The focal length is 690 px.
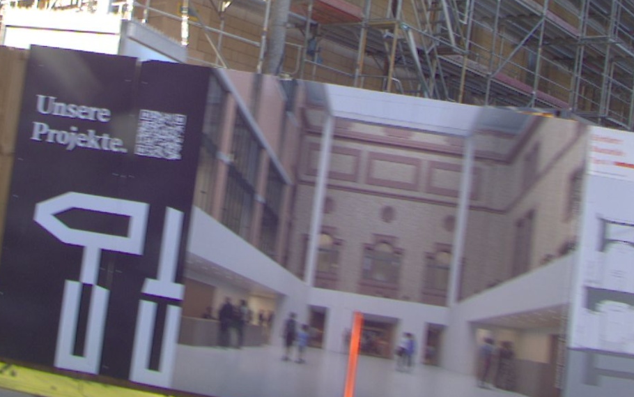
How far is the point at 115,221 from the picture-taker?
4237 millimetres

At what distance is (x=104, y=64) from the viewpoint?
4.21 m

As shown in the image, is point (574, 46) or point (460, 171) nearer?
point (460, 171)

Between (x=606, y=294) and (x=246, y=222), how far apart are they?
2.31m

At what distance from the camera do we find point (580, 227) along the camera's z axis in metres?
4.70

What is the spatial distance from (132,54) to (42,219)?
1196mm

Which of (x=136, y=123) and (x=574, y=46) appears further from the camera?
(x=574, y=46)

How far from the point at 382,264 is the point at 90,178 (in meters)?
1.91

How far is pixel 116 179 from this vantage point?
13.9ft

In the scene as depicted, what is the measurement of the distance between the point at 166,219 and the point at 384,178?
1.40 m

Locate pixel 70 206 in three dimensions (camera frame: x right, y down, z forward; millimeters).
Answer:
(-1563, 52, 4199)

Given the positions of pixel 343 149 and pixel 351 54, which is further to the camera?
pixel 351 54

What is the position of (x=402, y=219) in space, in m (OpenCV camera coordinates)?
(0.52, 0.12, 4.47)

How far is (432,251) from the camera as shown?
450cm

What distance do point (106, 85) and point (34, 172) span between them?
71cm

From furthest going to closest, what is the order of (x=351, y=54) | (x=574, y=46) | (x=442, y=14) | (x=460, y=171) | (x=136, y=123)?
1. (x=574, y=46)
2. (x=351, y=54)
3. (x=442, y=14)
4. (x=460, y=171)
5. (x=136, y=123)

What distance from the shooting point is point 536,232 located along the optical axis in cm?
463

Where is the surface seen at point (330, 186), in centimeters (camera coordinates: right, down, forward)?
(7, -7, 441)

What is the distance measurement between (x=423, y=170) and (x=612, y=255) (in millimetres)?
1296

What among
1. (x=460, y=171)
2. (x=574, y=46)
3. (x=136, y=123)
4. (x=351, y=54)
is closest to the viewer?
(x=136, y=123)

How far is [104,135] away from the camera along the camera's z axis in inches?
167

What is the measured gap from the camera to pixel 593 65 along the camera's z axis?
2403 centimetres

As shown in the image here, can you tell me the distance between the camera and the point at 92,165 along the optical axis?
13.8 ft
